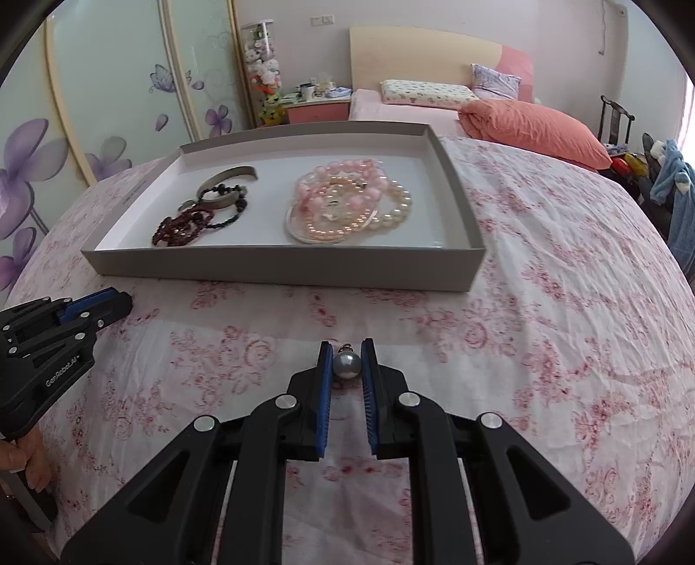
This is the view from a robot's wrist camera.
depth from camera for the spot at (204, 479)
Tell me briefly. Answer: I'd say 4.6 cm.
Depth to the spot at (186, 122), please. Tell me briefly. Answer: About 113.7 cm.
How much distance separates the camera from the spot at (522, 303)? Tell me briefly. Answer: Around 13.8 cm.
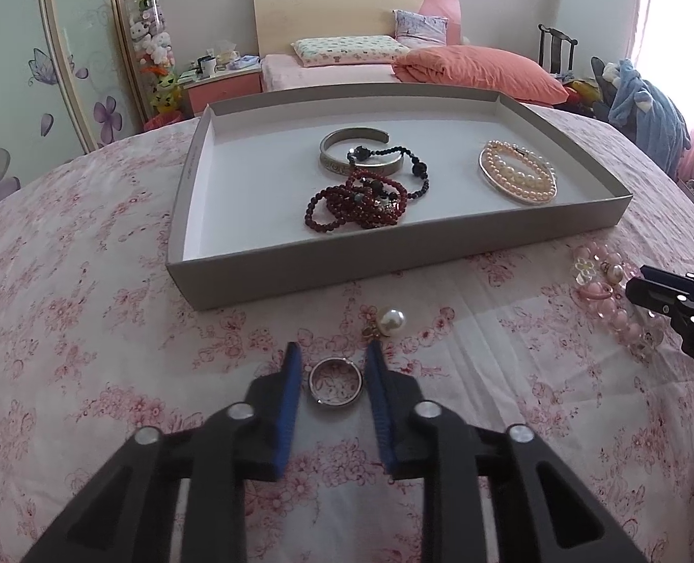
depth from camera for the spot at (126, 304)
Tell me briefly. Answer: I'd say 14.0 cm.
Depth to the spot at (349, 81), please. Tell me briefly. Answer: About 122.2 cm.
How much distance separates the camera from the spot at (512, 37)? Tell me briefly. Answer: Around 181.2 cm.
